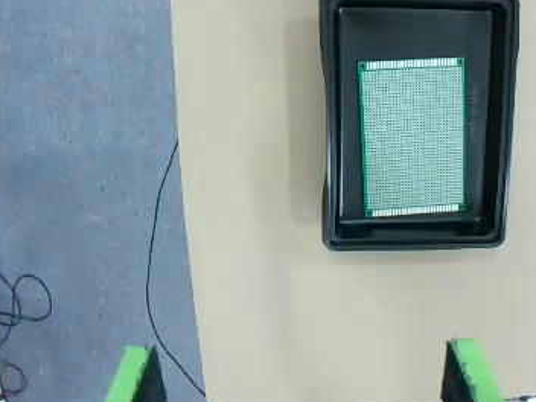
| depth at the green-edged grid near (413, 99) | 398 mm |
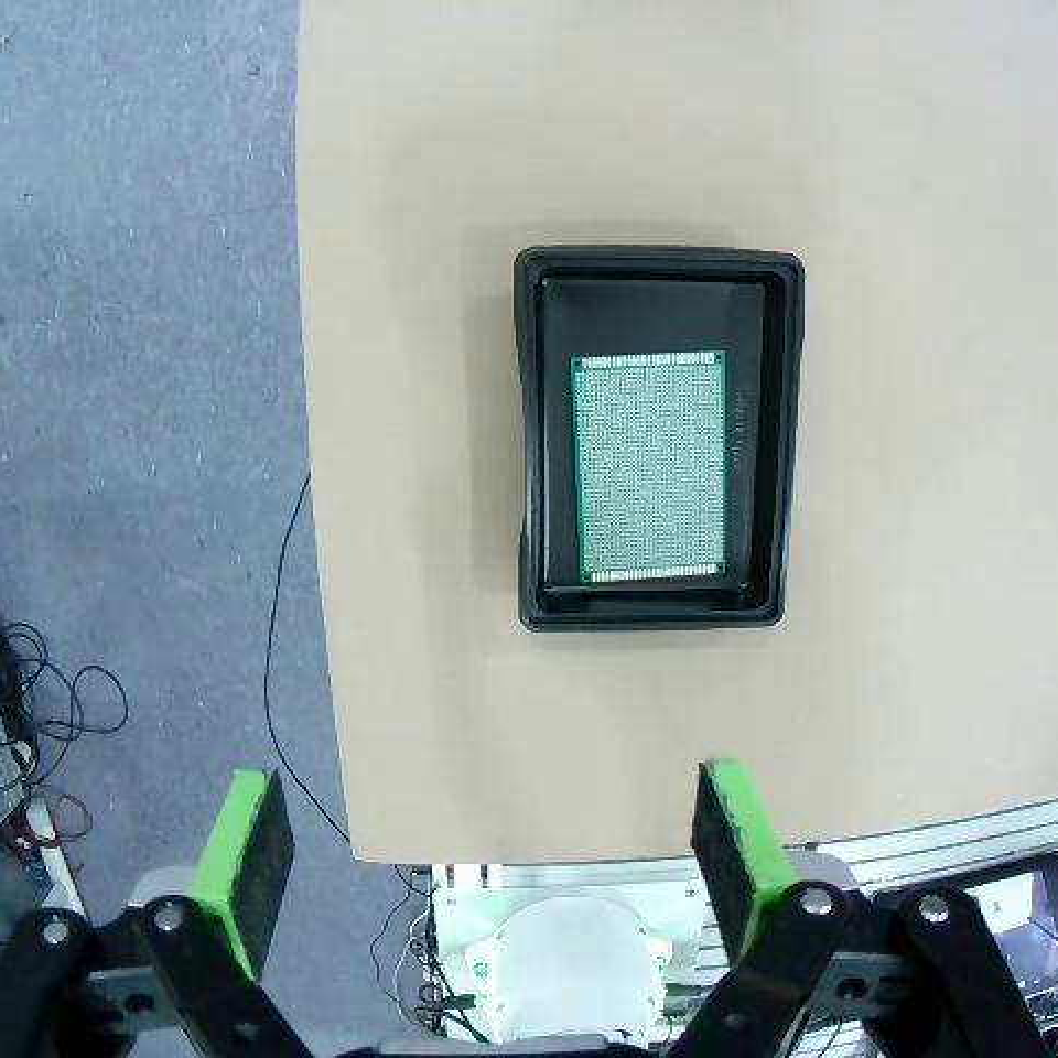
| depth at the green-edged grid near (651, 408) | 397 mm |
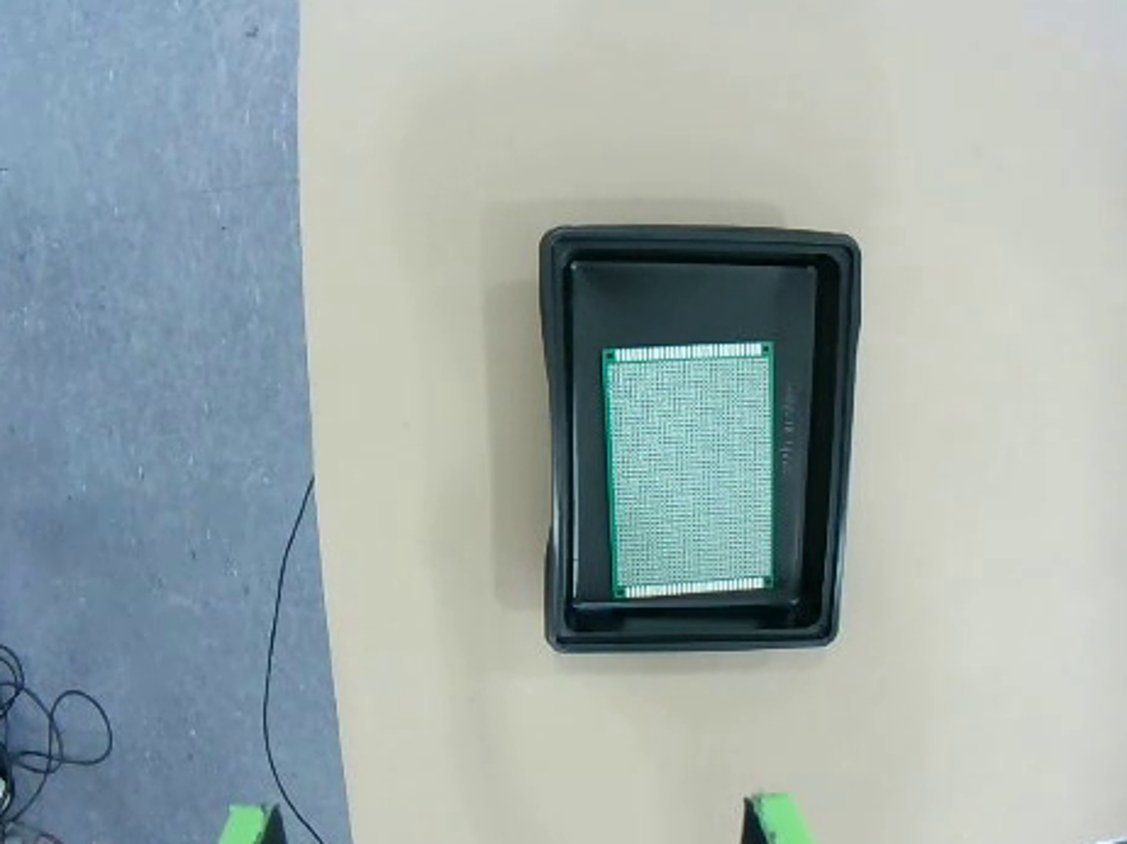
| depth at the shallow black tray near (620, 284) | 381 mm |
